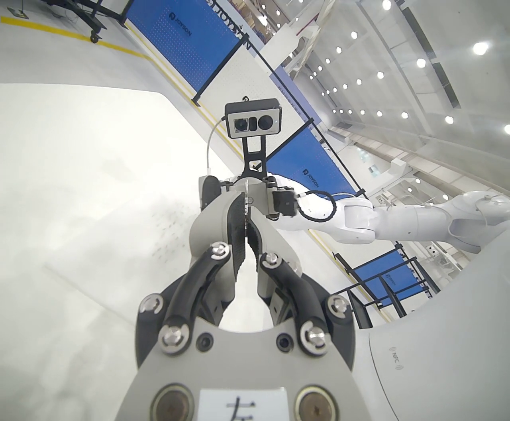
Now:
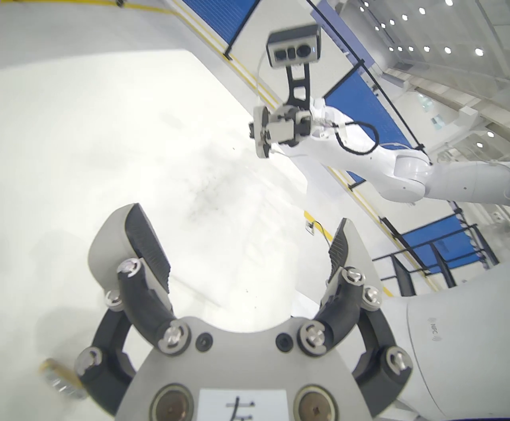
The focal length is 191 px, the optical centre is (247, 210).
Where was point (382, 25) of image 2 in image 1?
[327, 92]
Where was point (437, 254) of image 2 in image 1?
[386, 287]
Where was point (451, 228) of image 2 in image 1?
[395, 262]
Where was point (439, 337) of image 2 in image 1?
[401, 365]
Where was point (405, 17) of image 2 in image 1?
[345, 86]
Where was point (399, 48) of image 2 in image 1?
[341, 111]
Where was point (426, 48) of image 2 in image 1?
[362, 112]
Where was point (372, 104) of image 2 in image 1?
[321, 154]
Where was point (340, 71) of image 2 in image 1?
[294, 126]
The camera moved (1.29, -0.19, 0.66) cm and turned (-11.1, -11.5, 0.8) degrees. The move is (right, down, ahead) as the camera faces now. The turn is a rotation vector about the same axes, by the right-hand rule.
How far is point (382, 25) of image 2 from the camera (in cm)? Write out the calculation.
Same point in image 1: (327, 92)
Lens distortion: too large to triangulate
Estimated depth ≈ 453.1 cm
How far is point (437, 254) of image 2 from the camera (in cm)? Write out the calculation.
Same point in image 1: (386, 287)
Lens distortion: too large to triangulate
Estimated depth ≈ 151.1 cm
